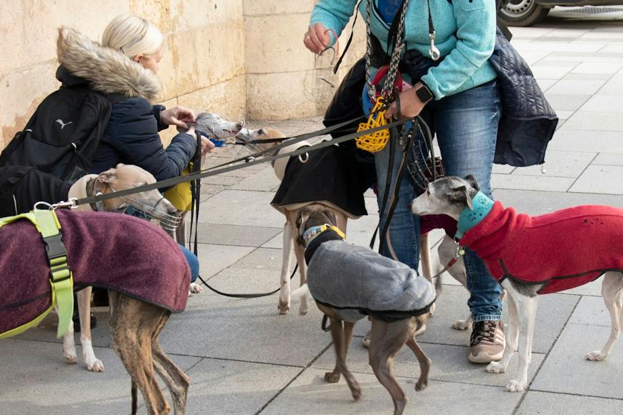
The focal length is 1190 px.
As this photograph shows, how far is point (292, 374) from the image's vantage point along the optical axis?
17.3 ft

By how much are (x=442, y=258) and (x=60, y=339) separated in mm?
1886

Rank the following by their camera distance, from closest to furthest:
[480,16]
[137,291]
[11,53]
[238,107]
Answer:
[137,291]
[480,16]
[11,53]
[238,107]

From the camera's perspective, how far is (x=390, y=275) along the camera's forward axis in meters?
4.48

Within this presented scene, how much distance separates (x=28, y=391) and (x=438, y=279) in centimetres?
211

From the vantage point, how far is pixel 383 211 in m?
5.39

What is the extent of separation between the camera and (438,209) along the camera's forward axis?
5.02 meters

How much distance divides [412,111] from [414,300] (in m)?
0.94

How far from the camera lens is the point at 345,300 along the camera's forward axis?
4.58m

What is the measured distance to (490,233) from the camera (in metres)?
4.88

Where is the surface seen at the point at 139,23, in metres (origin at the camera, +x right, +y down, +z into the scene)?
(-0.89, -0.95, 6.18)

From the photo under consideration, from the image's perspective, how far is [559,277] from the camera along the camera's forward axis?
4.83m

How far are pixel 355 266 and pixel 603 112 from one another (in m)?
6.96

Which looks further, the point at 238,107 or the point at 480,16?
the point at 238,107

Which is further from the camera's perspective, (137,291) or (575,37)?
(575,37)

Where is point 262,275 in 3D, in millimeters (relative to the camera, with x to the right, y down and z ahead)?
(-277, 386, 6710)

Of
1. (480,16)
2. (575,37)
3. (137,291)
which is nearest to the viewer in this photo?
(137,291)

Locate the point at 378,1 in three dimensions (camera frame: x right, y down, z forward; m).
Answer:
(0.29, -0.88, 5.10)

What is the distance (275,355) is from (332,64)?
602 centimetres

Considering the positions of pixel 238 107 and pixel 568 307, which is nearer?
pixel 568 307

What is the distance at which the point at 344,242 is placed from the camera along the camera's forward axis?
4.81m

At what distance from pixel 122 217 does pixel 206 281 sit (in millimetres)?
2399

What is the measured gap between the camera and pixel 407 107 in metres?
5.02
